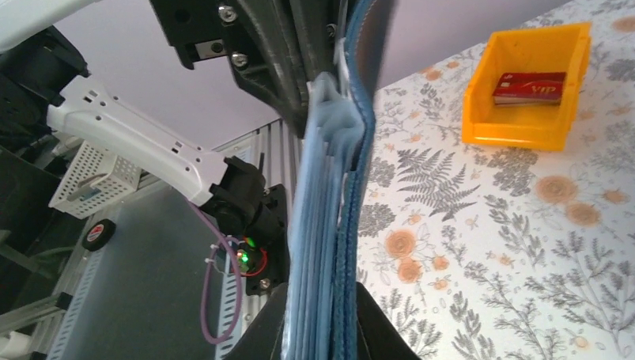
Can you tell how far pixel (531,104) is from the camera? Tell me briefly.
=> 19.2 inches, roughly.
Distance of pixel (232,90) from camera < 20 inches? Yes or no?
=> no
How far is pixel (633,219) from where the picture was taken? Tell me briefly.
=> About 13.7 inches.
Would you say pixel (92,152) or pixel (283,272) is farther from the camera? Tell me briefly.
=> That's pixel (92,152).
How far away does pixel (165,171) sit from the point where this was shot? Tell me briefly.
=> 16.2 inches.
